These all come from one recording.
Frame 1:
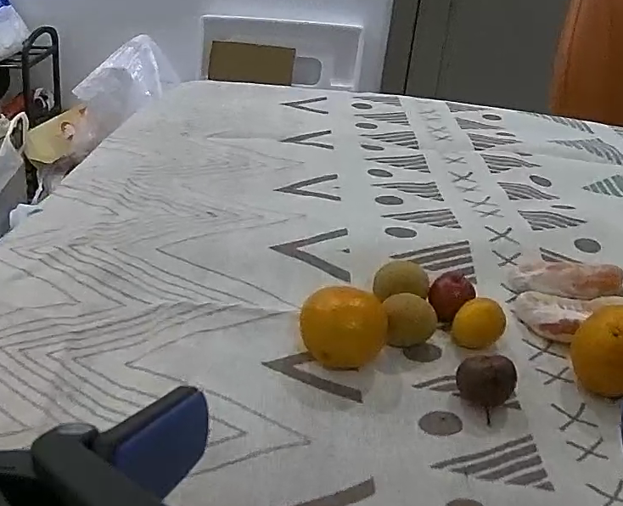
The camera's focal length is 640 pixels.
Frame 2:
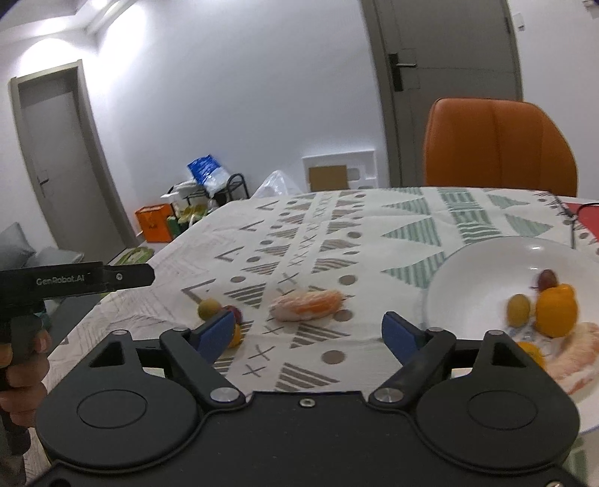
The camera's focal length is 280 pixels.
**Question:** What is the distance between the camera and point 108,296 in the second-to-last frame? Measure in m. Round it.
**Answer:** approximately 0.30 m

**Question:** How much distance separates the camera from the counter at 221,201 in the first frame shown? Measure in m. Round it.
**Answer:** approximately 0.39 m

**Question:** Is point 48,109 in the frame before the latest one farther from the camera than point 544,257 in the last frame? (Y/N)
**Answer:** Y

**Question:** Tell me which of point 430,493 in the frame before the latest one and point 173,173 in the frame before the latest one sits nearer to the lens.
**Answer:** point 430,493 in the frame before the latest one

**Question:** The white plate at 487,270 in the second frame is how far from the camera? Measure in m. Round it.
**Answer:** approximately 0.22 m

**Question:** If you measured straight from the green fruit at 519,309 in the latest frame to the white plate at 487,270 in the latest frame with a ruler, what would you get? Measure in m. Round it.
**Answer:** approximately 0.06 m

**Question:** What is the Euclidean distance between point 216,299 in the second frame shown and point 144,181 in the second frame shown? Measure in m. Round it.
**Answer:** approximately 2.48 m

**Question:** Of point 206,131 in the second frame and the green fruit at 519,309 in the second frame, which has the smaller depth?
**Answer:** the green fruit at 519,309 in the second frame

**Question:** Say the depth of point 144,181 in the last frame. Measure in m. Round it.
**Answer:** approximately 2.22 m

